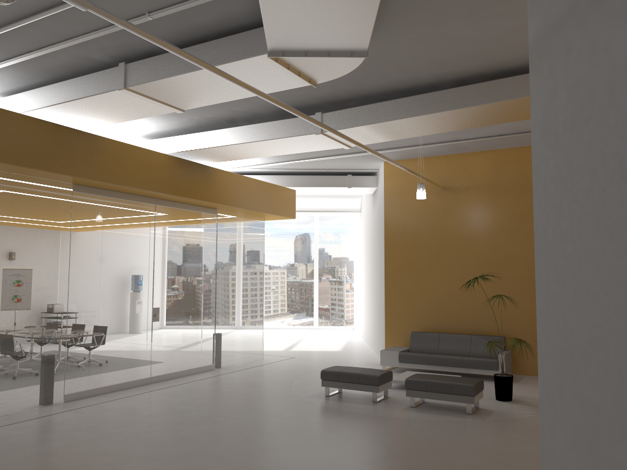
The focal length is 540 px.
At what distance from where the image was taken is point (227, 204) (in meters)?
10.8

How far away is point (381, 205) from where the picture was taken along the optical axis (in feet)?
41.4

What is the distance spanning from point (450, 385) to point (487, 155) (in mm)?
5457

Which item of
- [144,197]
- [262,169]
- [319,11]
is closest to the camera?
[319,11]

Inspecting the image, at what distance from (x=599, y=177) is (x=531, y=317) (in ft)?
26.4

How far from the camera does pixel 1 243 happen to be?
7.32 meters

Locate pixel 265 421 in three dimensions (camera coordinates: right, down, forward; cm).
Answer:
(-62, 241, 701)

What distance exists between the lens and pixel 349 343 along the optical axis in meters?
15.6

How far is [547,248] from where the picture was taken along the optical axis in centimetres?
384

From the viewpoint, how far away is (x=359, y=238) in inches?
720

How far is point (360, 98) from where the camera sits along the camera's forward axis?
802 cm

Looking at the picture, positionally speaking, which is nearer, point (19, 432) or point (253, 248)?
point (19, 432)

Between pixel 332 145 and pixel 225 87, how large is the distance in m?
2.74

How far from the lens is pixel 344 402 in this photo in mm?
8100

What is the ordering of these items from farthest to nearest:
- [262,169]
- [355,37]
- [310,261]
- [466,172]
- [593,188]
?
[310,261] > [262,169] > [466,172] > [355,37] > [593,188]

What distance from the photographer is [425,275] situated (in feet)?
38.2

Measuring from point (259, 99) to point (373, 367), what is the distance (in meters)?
6.19

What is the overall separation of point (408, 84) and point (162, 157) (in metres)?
4.36

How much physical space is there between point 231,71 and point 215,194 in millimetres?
4753

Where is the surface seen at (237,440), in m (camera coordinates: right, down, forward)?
(-0.87, 2.35, 6.18)

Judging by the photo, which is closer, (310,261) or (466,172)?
(466,172)

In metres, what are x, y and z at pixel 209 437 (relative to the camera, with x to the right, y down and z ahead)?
(-1.21, 2.35, 6.29)

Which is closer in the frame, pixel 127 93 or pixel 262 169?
pixel 127 93
